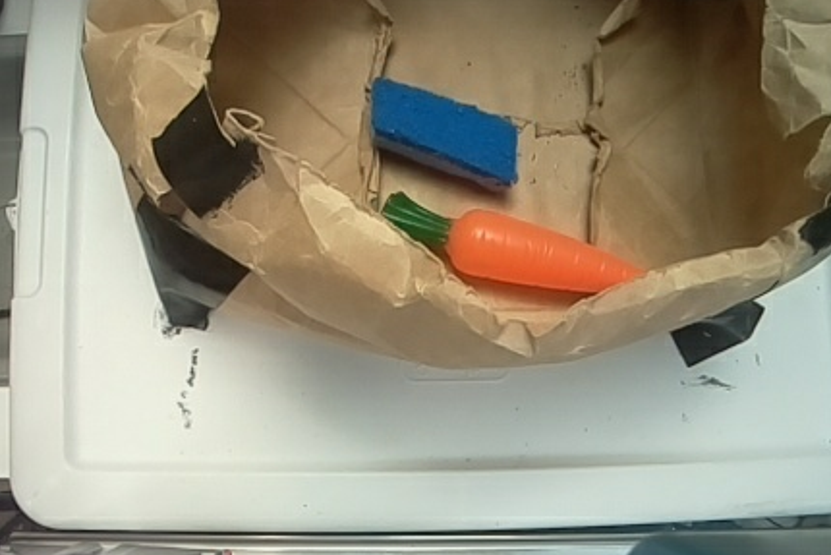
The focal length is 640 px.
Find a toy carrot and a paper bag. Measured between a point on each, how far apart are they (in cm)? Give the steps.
Toy carrot: at (542, 254), depth ~ 27.0 cm
Paper bag: at (346, 275), depth ~ 17.1 cm
Gap in the image plane ~ 8.5 cm
Depth gap = 27.0 - 17.1 = 9.9 cm
Distance = sqrt(gap in the image plane**2 + depth gap**2) = sqrt(8.5**2 + 9.9**2) = 13.0 cm
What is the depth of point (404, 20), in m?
0.300
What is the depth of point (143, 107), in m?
0.183
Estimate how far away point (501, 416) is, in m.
0.285
